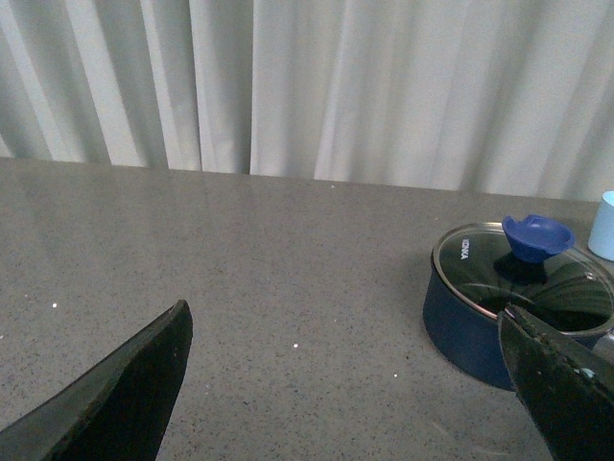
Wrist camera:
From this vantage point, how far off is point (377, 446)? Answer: 0.312m
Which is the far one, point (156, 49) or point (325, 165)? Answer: point (325, 165)
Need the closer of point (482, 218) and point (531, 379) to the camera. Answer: point (531, 379)
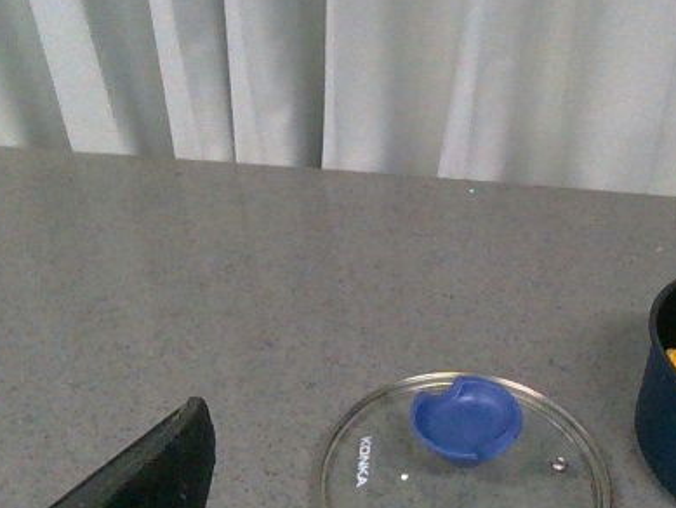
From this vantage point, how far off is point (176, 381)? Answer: 0.488m
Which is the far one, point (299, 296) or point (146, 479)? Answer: point (299, 296)
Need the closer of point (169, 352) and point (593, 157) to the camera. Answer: point (169, 352)
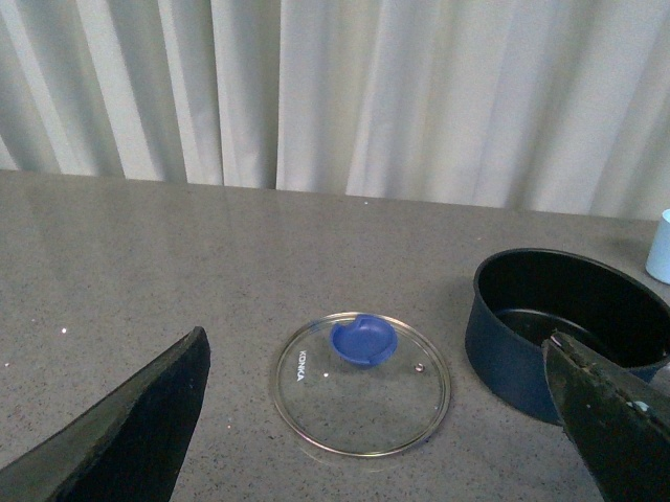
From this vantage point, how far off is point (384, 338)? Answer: 0.377m
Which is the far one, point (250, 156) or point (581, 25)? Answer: point (250, 156)
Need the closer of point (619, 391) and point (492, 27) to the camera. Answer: point (619, 391)
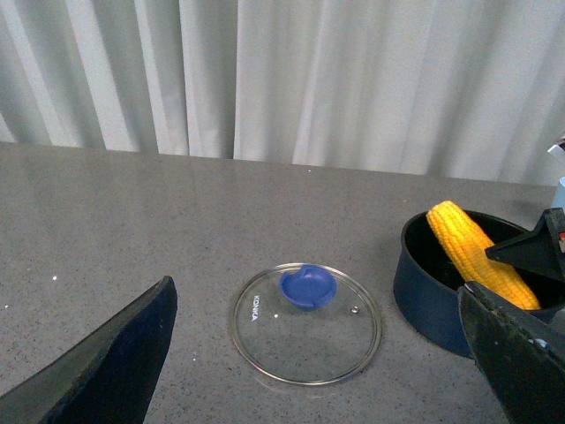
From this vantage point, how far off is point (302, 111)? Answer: 0.689m
